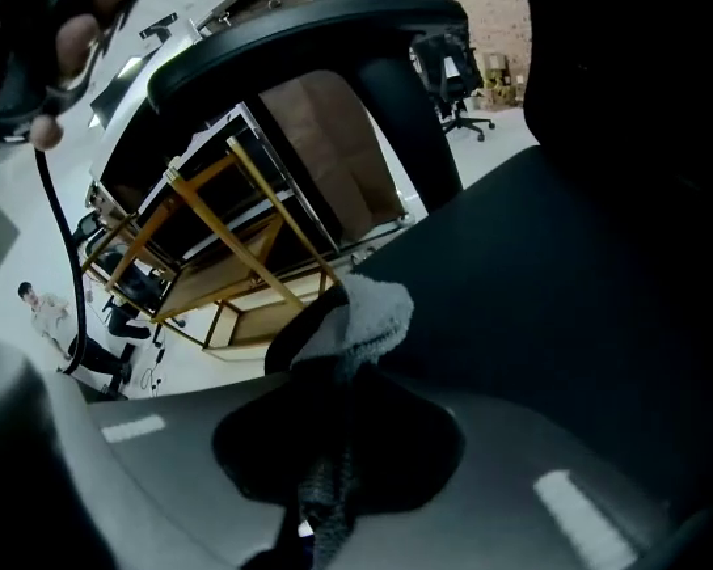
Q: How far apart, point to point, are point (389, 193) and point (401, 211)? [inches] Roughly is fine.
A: ~4 in
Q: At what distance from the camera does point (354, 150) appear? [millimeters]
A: Point (354, 150) sits about 555 mm away.
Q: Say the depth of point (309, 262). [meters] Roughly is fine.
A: That's 0.82 m.
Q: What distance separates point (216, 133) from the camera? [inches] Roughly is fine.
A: 17 in.
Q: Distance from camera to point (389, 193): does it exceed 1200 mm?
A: no
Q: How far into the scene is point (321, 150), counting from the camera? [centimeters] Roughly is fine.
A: Roughly 53 cm.
